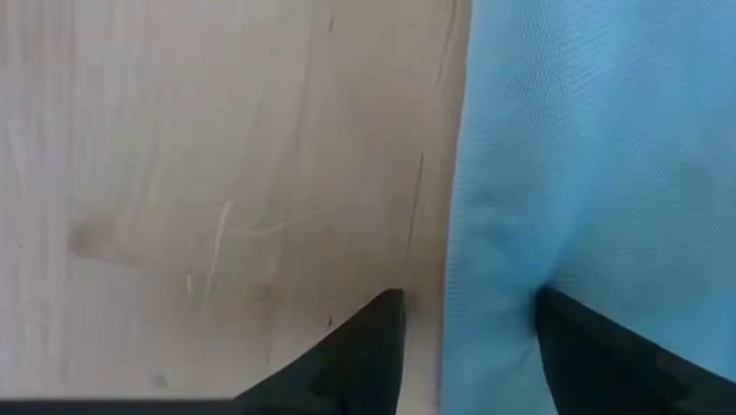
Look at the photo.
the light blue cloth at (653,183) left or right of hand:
Right.
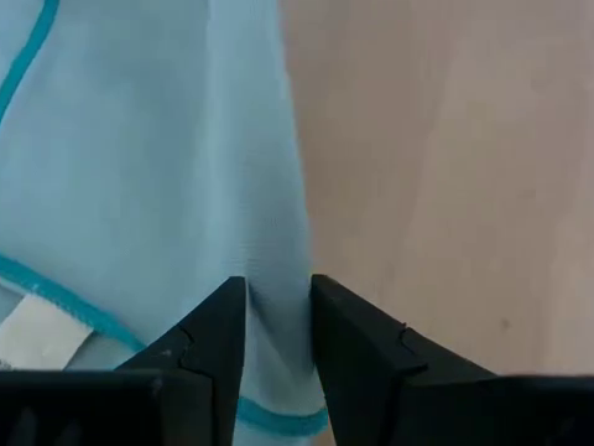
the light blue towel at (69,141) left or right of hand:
Left.
